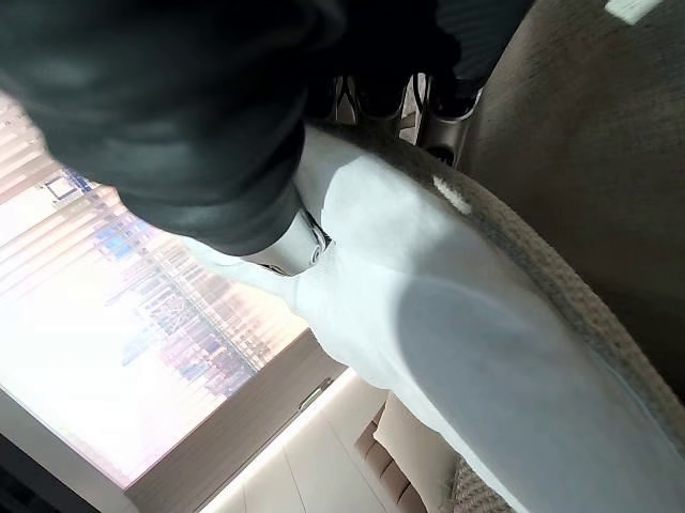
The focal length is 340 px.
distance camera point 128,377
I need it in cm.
133.3cm.
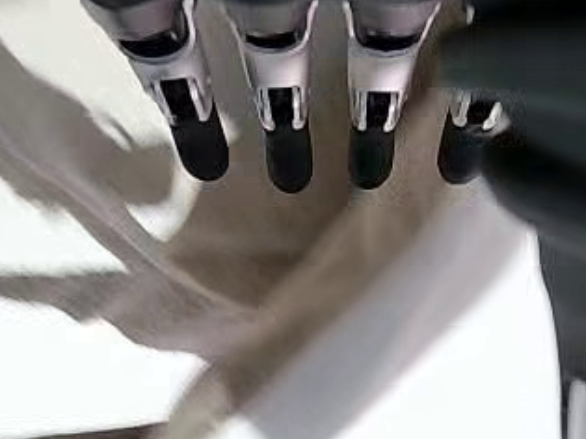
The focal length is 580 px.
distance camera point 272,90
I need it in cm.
15.2cm.
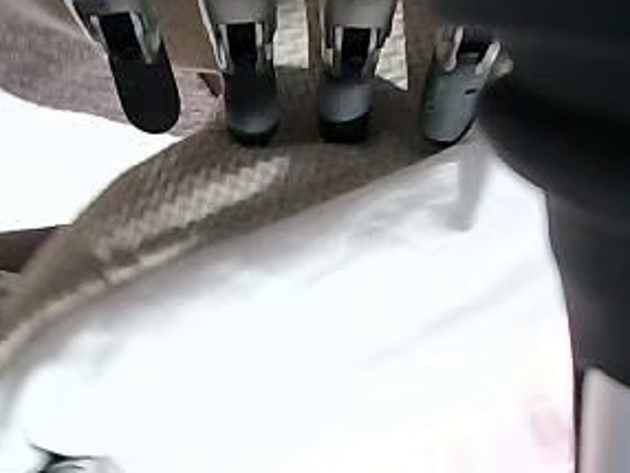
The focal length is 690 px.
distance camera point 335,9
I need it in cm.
15.3cm.
